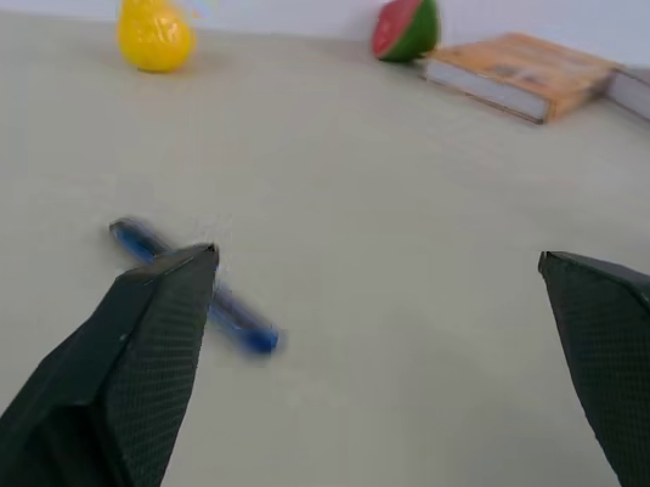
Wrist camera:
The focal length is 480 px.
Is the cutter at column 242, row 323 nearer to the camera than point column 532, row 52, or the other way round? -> cutter at column 242, row 323
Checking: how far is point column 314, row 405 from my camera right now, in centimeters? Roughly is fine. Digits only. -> 17
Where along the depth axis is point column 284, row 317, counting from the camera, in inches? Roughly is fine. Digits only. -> 8
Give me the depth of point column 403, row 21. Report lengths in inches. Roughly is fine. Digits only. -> 22
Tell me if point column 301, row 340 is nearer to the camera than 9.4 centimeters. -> nope
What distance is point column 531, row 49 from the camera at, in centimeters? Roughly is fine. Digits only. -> 58
